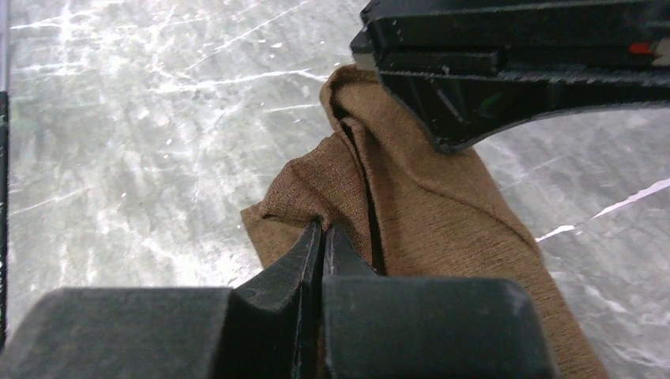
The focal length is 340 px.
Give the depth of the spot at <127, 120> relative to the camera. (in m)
about 0.24 m
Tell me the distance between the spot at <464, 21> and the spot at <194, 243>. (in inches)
about 7 in
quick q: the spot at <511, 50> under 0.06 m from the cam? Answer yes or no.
no
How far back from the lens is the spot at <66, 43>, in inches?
about 11 in
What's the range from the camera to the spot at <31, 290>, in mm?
about 206 mm
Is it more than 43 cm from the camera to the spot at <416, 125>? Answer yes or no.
no
